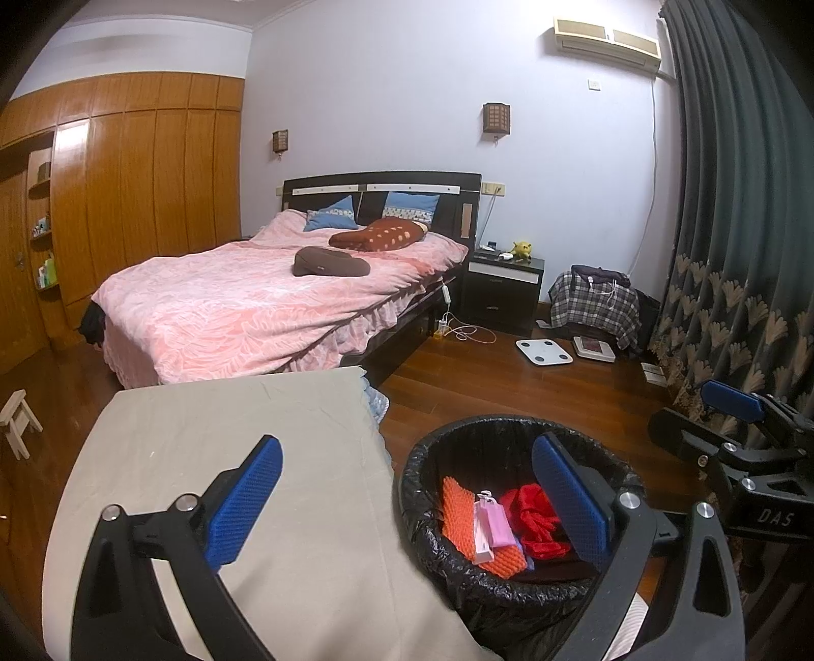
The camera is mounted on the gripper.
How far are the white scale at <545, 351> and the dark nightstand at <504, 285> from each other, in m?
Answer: 0.482 meters
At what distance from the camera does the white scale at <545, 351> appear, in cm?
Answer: 175.8 centimeters
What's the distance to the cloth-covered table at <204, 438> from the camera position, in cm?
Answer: 41.1 centimeters
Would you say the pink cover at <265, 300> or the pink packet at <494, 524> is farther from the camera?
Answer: the pink cover
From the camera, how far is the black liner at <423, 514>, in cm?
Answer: 29.3 centimeters
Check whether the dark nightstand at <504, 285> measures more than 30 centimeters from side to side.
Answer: yes
